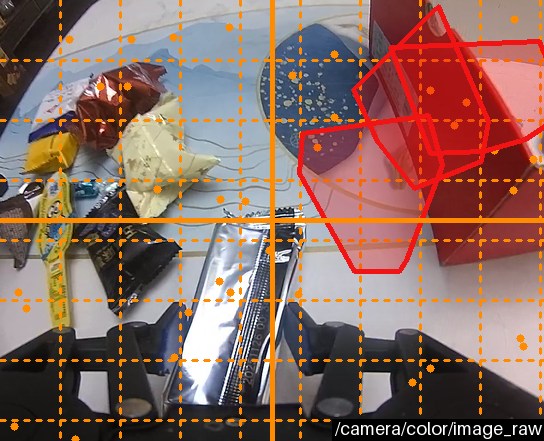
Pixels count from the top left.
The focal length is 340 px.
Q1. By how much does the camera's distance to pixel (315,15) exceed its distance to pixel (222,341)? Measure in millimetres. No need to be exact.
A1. 201 mm

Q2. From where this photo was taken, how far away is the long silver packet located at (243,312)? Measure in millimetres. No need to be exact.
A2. 130 mm

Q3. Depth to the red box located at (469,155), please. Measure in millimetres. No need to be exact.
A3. 145 mm

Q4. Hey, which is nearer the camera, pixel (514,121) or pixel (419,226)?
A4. pixel (514,121)

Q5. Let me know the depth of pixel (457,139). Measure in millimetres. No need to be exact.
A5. 156 mm

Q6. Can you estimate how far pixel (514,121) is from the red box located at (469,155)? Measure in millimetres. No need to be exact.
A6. 40 mm

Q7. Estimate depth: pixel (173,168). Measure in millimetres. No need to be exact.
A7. 204 mm

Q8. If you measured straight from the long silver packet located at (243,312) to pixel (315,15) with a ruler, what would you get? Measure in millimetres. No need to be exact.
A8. 330 mm

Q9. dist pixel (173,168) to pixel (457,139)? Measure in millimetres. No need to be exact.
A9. 164 mm

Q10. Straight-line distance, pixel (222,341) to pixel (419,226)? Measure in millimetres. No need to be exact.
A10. 148 mm

